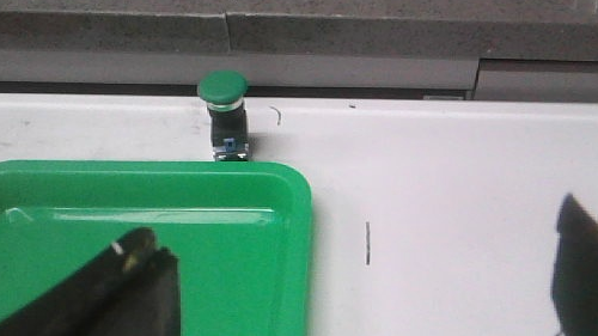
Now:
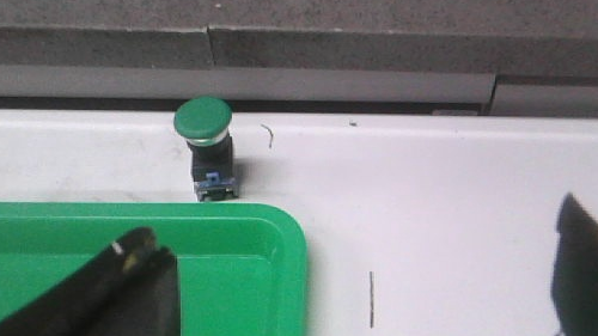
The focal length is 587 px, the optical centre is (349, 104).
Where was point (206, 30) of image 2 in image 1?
[224, 16]
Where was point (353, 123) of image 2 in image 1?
[352, 106]
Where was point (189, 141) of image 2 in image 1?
[210, 107]
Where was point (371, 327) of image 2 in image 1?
[367, 264]
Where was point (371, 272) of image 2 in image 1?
[367, 222]
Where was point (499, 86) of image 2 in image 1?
[481, 71]
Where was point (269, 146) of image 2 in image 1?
[278, 124]
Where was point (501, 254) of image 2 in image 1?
[483, 208]
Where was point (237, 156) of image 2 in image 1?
[250, 131]
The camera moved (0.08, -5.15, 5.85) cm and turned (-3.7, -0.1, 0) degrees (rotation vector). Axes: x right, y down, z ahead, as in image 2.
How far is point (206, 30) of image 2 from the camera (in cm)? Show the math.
Match in image 1: (224, 16)
Lens distortion: small
With the camera's turn undone = (224, 16) rotated by (3.7, 0.1, 0) degrees = (224, -23)
Disparity in y = -23 - 30 = -53 px
Pixels from centre = -23 - 104 = -127 px
Depth = (focal length * move down - pixels from centre * move ahead) / disparity = (587 * (-5.15) - (-127) * 5.85) / (-53) = (-3023.05 - (-742.95)) / (-53) = -2280.1 / (-53) = 43.0 cm
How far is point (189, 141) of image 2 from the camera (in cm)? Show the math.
Match in image 1: (210, 107)
Lens distortion: small
With the camera's turn undone = (210, 107) rotated by (3.7, 0.1, 0) degrees = (211, 69)
Disparity in y = 69 - 141 = -72 px
Pixels from centre = 69 - 104 = -35 px
Depth = (focal length * move down - pixels from centre * move ahead) / disparity = (587 * (-5.15) - (-35) * 5.85) / (-72) = (-3023.05 - (-204.75)) / (-72) = -2818.3 / (-72) = 39.1 cm
